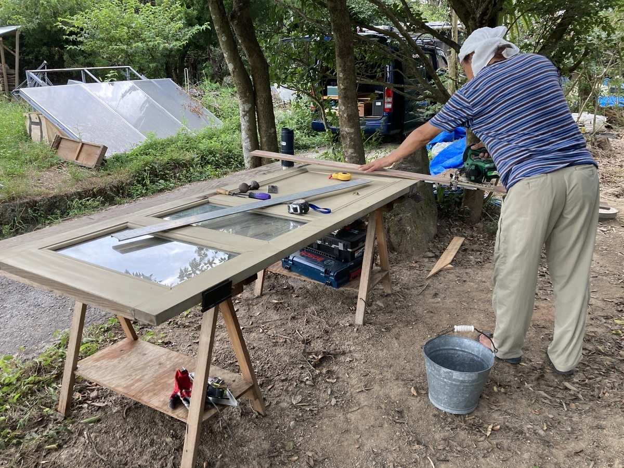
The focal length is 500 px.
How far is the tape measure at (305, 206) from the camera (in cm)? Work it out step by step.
Edges: (287, 210), (330, 208)
Real span ≈ 20.1 cm
Span in pixels = sqrt((330 - 287)^2 + (210 - 208)^2) = 43 px
Distance from the camera = focal length * real span / span in pixels = 500 * 20.1 / 43 = 233.7 cm
